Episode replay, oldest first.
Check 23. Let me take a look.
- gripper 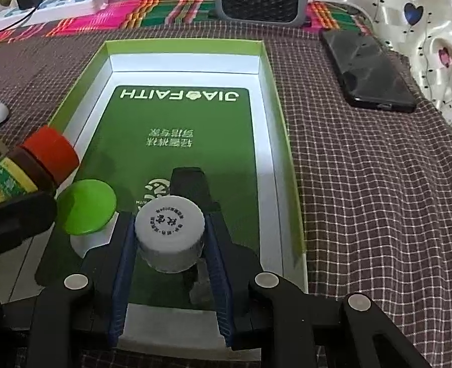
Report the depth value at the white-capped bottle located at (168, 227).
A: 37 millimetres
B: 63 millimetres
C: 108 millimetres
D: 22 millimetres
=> C
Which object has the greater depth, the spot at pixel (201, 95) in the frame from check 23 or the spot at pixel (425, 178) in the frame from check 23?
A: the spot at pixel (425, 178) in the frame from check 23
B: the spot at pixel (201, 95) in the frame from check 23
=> B
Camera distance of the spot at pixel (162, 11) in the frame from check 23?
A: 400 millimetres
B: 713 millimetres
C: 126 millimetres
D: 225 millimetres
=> A
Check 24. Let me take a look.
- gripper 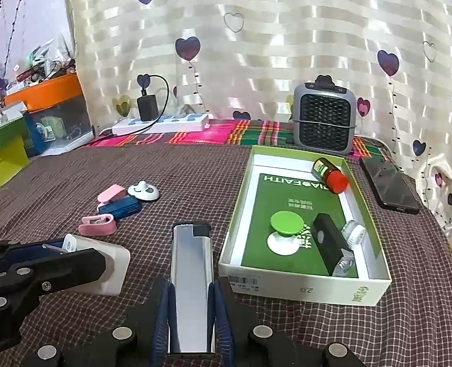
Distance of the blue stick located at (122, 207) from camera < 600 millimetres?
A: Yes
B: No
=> A
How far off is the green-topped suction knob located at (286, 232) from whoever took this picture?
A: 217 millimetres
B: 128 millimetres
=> A
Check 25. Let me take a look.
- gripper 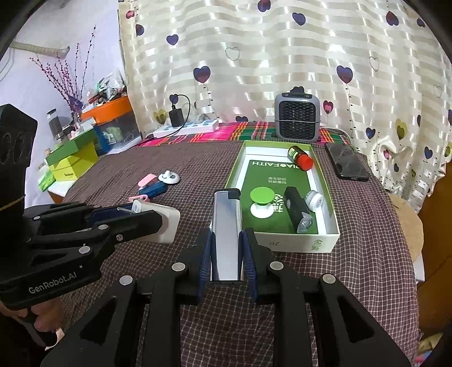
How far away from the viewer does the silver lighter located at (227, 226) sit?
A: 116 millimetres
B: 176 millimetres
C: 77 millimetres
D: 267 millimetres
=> A
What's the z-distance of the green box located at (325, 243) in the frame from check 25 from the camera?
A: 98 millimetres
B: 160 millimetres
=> B
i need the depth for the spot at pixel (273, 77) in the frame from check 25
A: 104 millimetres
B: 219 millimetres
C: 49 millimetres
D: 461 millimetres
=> D
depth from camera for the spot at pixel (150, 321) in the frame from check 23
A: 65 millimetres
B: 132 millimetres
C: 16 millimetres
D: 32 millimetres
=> B
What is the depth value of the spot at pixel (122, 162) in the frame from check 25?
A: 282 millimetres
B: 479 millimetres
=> B
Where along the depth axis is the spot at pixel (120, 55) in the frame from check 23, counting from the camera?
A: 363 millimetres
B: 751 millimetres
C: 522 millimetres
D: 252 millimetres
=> D
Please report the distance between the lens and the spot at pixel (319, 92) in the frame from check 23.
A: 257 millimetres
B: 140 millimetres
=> A
